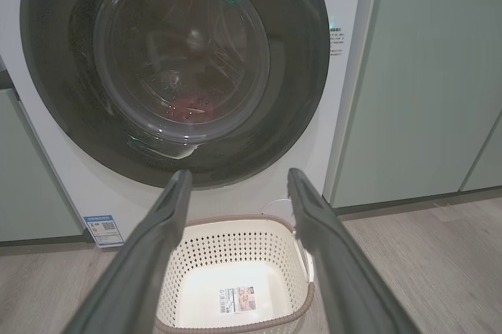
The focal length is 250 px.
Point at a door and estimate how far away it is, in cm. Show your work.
Pixel: (51, 99)
Endpoints: (32, 80), (325, 80)
Size in the image = 325 - 32 = 293 px
Real size ≈ 47.4 cm
Depth = focal length × real size / size in the image = 250 × 47.4 / 293 = 40.4 cm
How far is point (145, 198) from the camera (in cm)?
57.2
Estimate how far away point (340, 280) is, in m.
0.062
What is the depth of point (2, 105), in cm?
42.3
